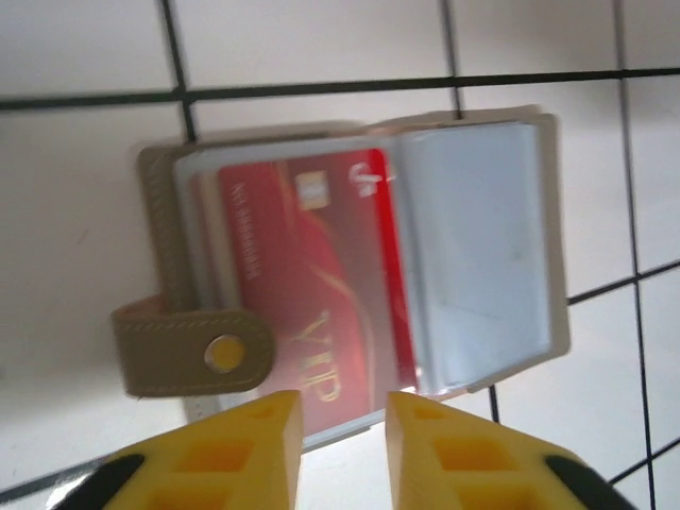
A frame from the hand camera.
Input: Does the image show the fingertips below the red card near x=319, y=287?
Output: yes
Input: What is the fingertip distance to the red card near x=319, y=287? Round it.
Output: 5 cm
